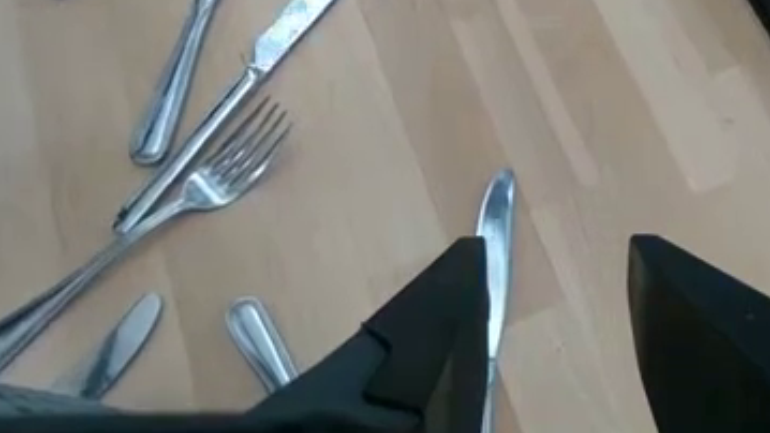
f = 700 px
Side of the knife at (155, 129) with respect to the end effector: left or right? Left
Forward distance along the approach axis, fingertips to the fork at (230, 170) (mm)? Roughly 253 millimetres
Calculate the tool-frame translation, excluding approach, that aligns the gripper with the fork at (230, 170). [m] Left 0.152 metres and down 0.085 metres
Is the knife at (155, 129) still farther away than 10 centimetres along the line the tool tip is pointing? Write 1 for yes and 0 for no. 1
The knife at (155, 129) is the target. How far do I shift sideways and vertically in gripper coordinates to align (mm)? Left 195 millimetres and down 65 millimetres
